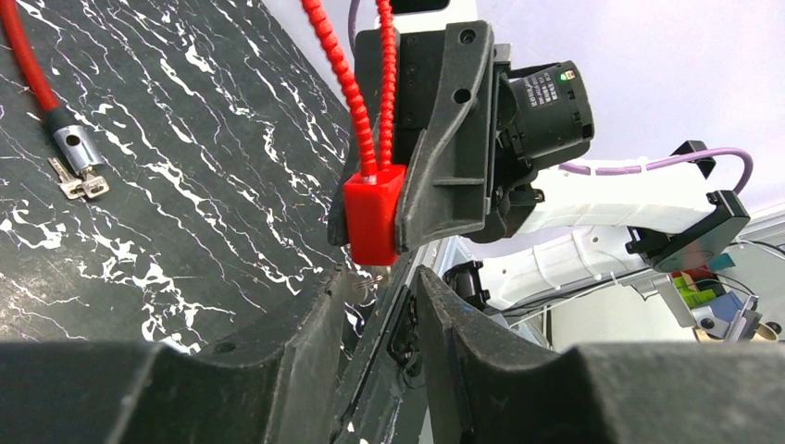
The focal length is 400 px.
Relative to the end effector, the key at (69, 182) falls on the left.
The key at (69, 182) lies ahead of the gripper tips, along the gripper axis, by 17.0 cm.
